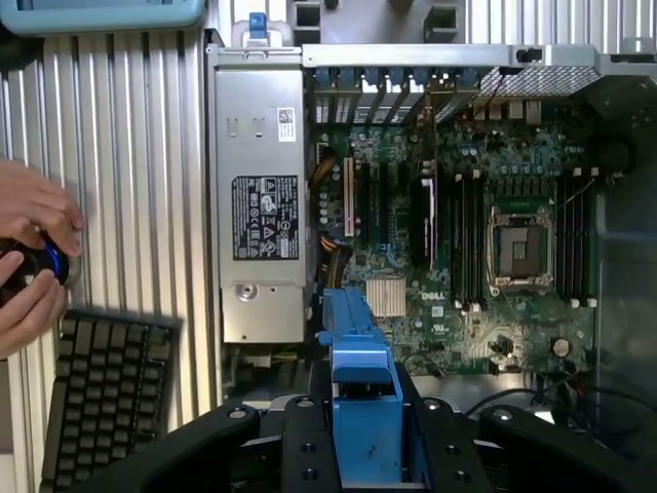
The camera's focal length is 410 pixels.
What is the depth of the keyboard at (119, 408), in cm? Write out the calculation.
Physical size ≈ 12.4 cm
Opposite edges: (51, 400), (164, 414)
Size in the image = √((164 - 51)² + (414 - 400)²) = 114 px
Distance = focal length · physical size / size in the image = 410 · 12.4 / 114 = 44.6 cm
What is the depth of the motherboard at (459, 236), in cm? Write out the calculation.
Physical size ≈ 29.2 cm
Opposite edges: (456, 120), (464, 373)
Size in the image = √((464 - 456)² + (373 - 120)²) = 253 px
Distance = focal length · physical size / size in the image = 410 · 29.2 / 253 = 47.3 cm
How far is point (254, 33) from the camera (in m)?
0.305
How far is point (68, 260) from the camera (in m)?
0.462
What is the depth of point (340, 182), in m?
0.453
